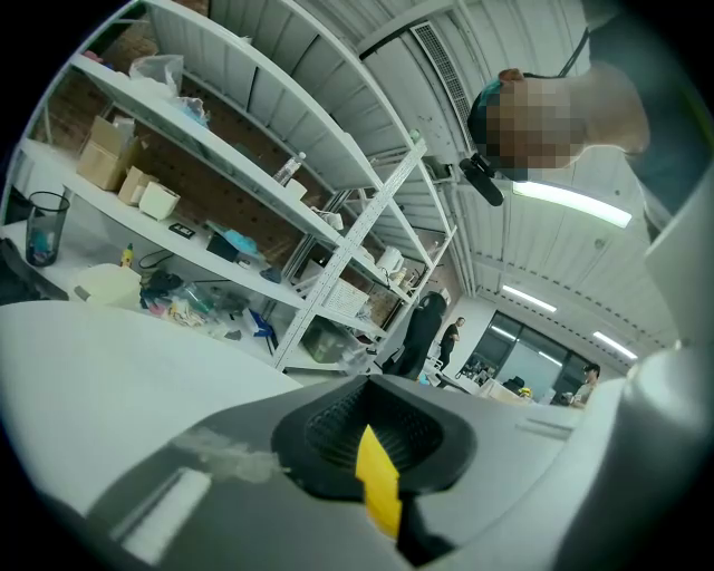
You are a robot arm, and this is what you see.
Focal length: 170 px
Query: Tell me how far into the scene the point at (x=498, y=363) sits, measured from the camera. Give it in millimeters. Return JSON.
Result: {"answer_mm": 3592}
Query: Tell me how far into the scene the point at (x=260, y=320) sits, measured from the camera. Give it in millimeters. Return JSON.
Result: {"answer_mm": 1064}
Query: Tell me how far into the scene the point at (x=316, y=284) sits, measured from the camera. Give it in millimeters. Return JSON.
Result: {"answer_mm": 924}
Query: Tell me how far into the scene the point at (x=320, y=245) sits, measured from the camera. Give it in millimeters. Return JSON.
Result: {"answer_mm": 1456}
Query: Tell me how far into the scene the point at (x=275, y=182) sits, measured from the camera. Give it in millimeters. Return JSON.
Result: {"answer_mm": 597}
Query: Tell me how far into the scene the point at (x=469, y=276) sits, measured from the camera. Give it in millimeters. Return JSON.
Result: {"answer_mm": 3461}
